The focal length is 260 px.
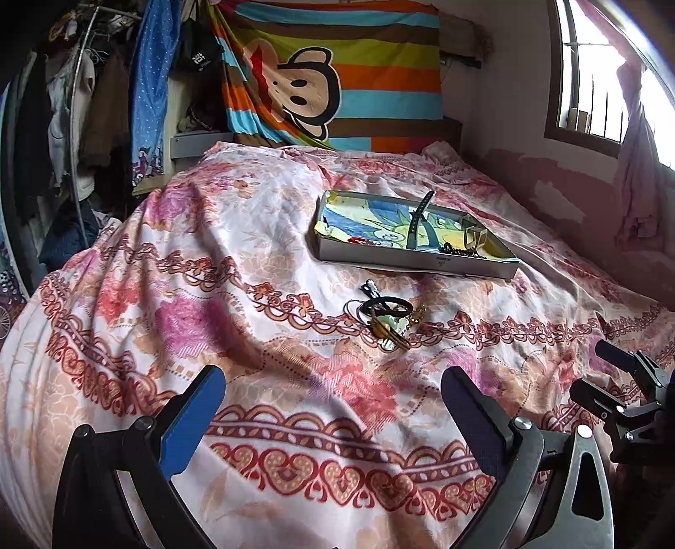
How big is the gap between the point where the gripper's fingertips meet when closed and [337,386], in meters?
0.066

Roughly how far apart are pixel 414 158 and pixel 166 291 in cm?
159.7

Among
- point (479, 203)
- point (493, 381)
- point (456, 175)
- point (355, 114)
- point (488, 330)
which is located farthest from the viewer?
point (355, 114)

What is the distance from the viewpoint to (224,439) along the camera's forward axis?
122mm

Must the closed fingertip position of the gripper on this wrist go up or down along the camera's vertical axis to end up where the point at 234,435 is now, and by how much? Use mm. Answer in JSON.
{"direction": "down", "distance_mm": 46}

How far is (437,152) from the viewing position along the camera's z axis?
1395 millimetres

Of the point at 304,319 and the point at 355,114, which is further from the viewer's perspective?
the point at 355,114

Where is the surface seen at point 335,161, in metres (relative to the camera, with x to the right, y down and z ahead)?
(0.010, -0.657, 1.165)

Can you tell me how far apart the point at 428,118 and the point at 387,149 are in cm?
40.0

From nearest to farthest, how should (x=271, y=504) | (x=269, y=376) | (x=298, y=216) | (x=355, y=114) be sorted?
(x=271, y=504)
(x=269, y=376)
(x=298, y=216)
(x=355, y=114)

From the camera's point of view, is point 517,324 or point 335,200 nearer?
point 517,324

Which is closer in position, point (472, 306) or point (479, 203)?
point (472, 306)

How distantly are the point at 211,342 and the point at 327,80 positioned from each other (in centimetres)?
173.2

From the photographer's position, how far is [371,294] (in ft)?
1.108

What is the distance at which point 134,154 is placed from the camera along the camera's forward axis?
2.352 ft

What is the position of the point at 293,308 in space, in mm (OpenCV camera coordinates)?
(-41, 14, 262)

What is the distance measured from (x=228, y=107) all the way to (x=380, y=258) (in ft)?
4.017

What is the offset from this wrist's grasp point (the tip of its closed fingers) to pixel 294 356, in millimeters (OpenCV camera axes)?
(-31, 14, 70)

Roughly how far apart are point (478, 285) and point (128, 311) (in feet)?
1.448

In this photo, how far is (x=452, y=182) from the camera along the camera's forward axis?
47.71 inches

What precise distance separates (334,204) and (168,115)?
4.142ft

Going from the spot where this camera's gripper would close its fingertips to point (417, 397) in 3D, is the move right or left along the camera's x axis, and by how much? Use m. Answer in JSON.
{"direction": "right", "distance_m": 0.066}

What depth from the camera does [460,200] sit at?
90.2 centimetres

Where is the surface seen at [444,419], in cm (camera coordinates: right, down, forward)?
(8.0, 9.0, 16.0)

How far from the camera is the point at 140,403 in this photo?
0.404 ft

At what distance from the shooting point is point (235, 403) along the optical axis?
149 millimetres

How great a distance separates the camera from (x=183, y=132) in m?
1.086
